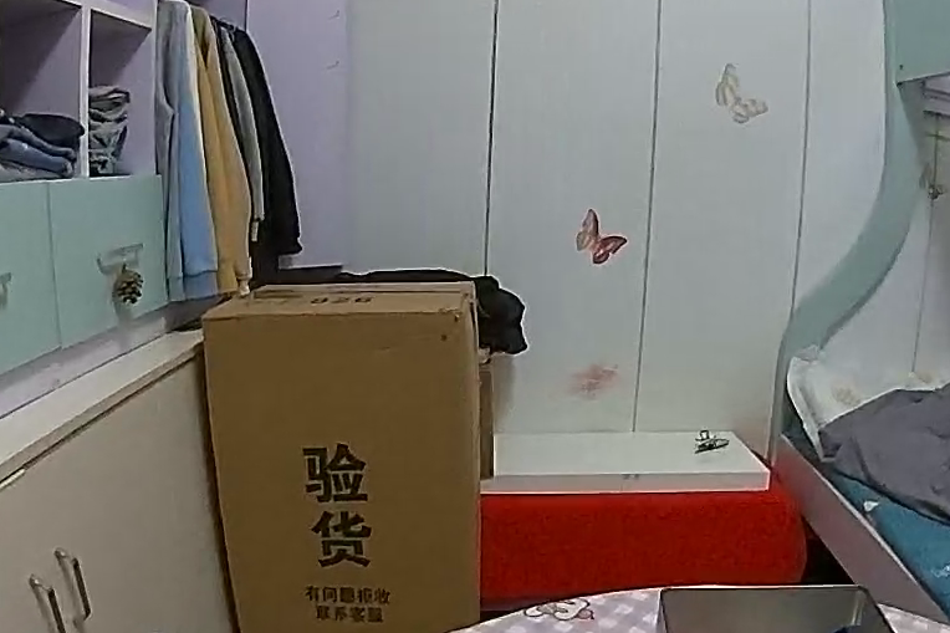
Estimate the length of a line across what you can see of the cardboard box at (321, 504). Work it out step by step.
True size ≈ 44.7 cm
Edge pixels: (222, 511), (478, 495)
Size in pixels = sqrt((478 - 222)^2 + (511 - 495)^2) = 256 px
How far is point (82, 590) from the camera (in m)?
0.802
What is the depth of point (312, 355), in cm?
117.9
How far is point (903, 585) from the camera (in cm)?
122.4
